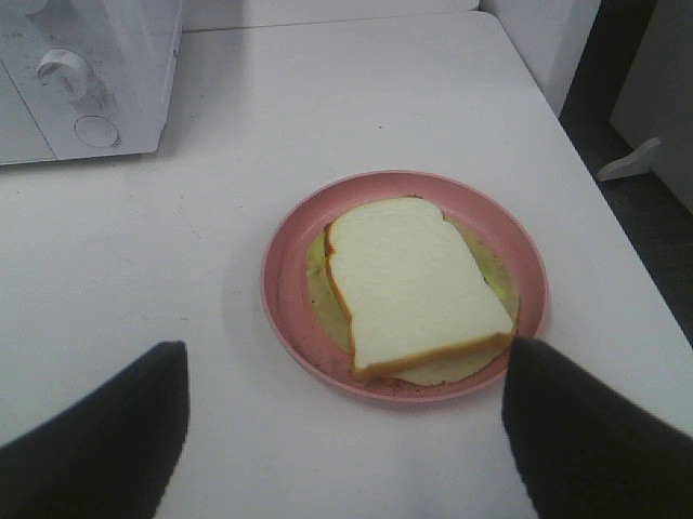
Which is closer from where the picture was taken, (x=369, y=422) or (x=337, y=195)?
(x=369, y=422)

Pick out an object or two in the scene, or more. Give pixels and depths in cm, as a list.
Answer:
- sandwich (416, 283): 37.2 cm
- round pink plate (290, 314): 40.4 cm

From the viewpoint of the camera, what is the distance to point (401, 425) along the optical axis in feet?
1.170

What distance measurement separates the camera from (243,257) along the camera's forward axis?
0.450 m

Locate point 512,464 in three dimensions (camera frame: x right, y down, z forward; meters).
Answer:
(0.104, 0.141, 0.340)

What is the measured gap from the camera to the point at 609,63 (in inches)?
66.50

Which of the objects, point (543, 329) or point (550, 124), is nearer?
point (543, 329)

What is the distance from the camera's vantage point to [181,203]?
1.612ft

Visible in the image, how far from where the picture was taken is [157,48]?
0.536 m

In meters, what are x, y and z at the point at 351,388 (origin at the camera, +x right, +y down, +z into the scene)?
(0.003, 0.096, 0.346)

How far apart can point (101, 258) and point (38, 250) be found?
0.057 m

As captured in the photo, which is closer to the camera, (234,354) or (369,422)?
(369,422)

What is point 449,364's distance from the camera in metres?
0.362

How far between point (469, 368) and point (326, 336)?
0.102 metres

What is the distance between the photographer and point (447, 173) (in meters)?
0.512

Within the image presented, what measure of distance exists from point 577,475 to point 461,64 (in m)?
0.598

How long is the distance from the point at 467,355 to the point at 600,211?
0.211 metres

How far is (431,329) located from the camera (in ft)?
1.149
